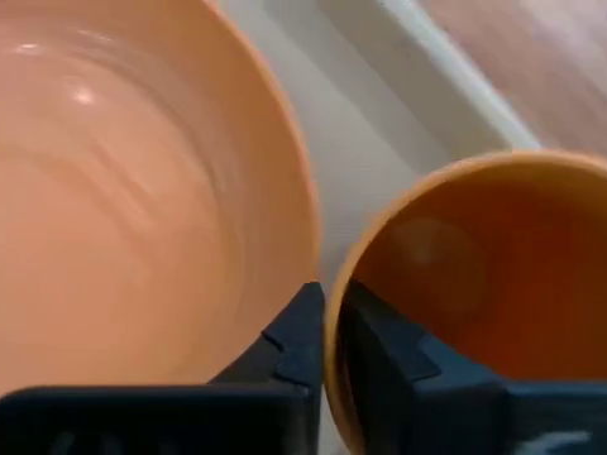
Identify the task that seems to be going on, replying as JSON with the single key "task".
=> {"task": "gripping an orange cup by its rim to pick it up or put it down"}
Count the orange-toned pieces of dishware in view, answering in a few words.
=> Two pieces
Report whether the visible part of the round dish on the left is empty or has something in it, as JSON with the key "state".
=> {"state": "empty"}
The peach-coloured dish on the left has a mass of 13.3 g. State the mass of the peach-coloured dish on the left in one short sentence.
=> The peach-coloured dish has a mass of 13.3 g.
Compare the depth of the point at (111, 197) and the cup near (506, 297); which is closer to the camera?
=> the cup near (506, 297)
